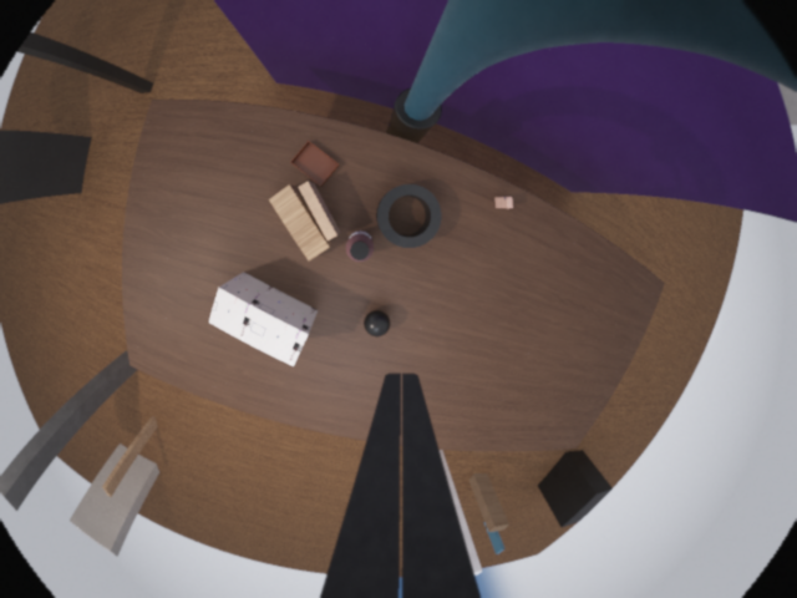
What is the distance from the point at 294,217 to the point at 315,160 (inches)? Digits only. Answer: 4.7
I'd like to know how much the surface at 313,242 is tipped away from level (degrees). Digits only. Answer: 0
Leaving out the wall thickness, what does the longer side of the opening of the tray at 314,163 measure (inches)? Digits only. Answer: 2.9
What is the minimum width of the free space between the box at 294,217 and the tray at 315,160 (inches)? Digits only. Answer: 1.2
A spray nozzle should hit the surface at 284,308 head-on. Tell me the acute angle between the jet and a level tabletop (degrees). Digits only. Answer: 0
